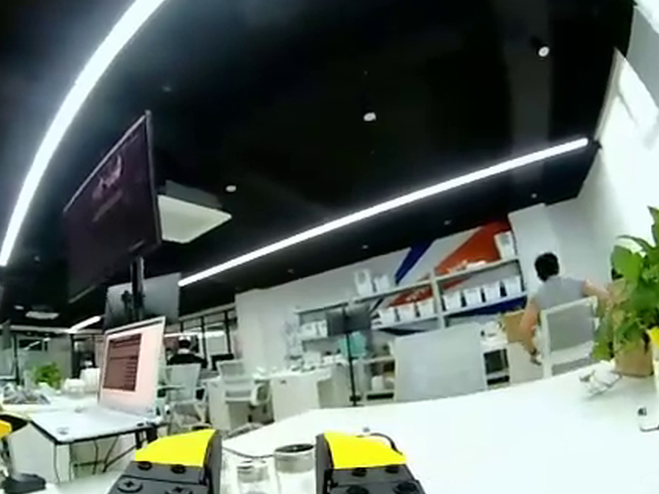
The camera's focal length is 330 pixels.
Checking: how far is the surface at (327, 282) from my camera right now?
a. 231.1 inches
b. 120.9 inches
a
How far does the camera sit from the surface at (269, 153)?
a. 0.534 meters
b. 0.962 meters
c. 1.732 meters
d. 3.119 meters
d
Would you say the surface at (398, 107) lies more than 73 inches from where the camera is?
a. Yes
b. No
a
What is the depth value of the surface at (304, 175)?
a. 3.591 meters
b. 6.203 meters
a
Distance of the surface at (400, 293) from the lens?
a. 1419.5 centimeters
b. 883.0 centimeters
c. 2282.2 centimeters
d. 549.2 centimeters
d
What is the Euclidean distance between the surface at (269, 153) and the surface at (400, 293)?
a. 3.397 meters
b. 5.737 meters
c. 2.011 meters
a
